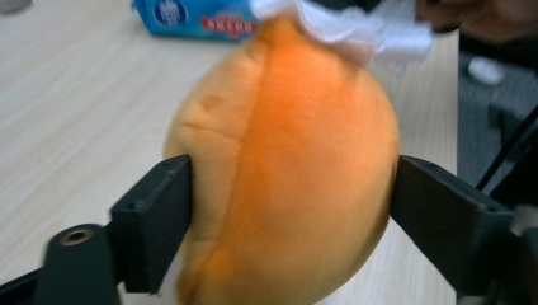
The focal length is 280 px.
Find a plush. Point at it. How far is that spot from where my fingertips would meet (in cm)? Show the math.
Where the fingertips would meet: at (292, 170), depth ~ 11.4 cm
Plush: at (284, 126), depth ~ 8.0 cm
Ahead = object depth - fingertip depth = 8.0 - 11.4 = -3.4 cm
Right of the fingertips ~ -0.5 cm
Down from the fingertips ~ -1.5 cm
Straight-line distance = sqrt(ahead**2 + right**2 + down**2) = sqrt((-3.4)**2 + (-0.5)**2 + (-1.5)**2) = 3.7 cm
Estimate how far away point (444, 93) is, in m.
0.29
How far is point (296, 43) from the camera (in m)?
0.10
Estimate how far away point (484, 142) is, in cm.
111.3
